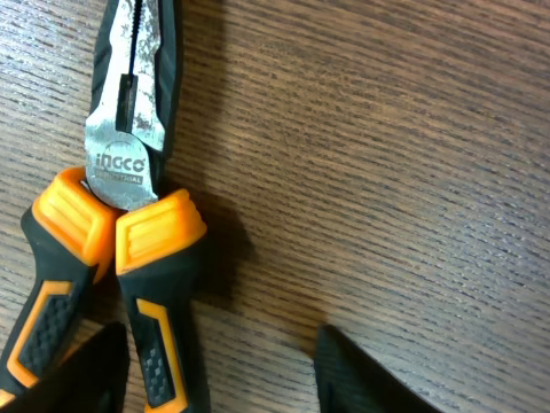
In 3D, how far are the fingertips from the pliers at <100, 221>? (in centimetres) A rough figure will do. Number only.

4

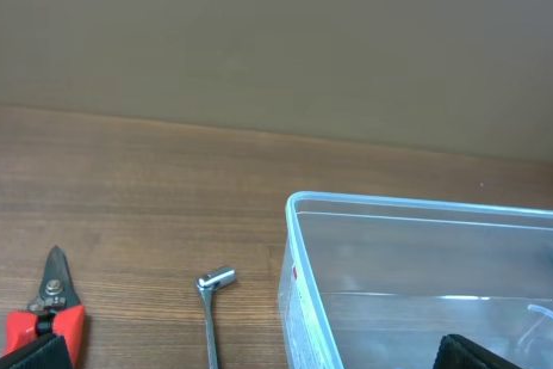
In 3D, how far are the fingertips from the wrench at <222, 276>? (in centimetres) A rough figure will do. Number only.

23

